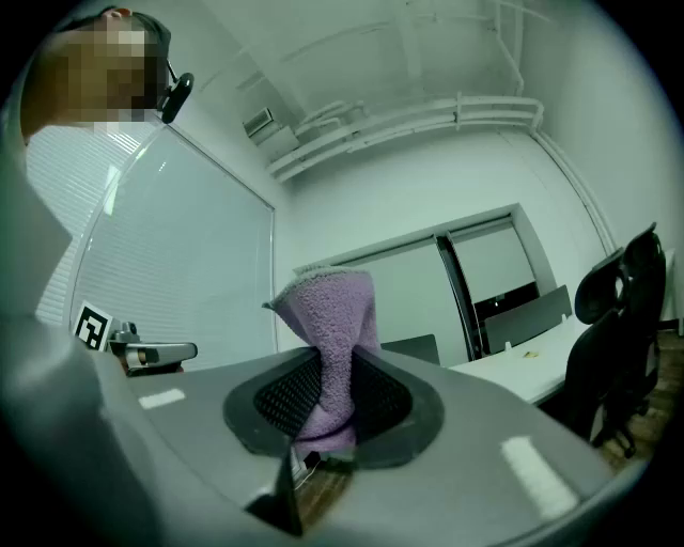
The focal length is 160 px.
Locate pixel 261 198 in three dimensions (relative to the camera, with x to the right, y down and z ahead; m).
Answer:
(-0.734, -0.682, 1.365)

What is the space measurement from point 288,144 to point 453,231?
1.89 metres

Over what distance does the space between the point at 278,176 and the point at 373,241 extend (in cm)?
131.2

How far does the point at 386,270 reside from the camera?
1374mm

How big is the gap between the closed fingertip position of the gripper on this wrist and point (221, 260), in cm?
112.7

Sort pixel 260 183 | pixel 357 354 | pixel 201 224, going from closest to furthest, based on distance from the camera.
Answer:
pixel 357 354 < pixel 201 224 < pixel 260 183

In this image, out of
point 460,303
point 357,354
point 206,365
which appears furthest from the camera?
point 460,303

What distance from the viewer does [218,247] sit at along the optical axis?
920 millimetres

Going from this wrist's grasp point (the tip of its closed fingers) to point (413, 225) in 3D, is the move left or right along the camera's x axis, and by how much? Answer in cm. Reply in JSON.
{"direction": "right", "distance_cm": 60.8}

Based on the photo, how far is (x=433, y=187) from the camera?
1241 millimetres

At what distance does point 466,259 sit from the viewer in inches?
46.12

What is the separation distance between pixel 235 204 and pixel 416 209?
1484mm

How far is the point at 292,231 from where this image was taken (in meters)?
1.74

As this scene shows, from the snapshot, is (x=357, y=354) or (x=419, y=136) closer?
(x=357, y=354)

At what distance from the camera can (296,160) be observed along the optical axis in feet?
5.29

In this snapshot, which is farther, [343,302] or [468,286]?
[468,286]

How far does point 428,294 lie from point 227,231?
5.215 feet

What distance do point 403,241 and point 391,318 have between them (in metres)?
0.66

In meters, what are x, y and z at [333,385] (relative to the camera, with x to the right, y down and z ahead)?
(-0.004, 0.075, 0.093)

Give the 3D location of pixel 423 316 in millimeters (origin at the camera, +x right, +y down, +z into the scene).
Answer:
(663, 365, 1161)

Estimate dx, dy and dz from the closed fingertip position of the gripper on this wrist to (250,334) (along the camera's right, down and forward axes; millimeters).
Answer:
(-597, 387, 872)

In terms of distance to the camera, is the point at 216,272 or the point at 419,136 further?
the point at 419,136

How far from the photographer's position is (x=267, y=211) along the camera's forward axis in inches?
57.15

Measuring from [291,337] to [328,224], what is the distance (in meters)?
1.09

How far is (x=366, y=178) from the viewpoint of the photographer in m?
1.54

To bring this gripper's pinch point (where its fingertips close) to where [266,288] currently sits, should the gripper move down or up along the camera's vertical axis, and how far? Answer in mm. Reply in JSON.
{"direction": "down", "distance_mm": 96}

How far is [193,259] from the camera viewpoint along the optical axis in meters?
0.75
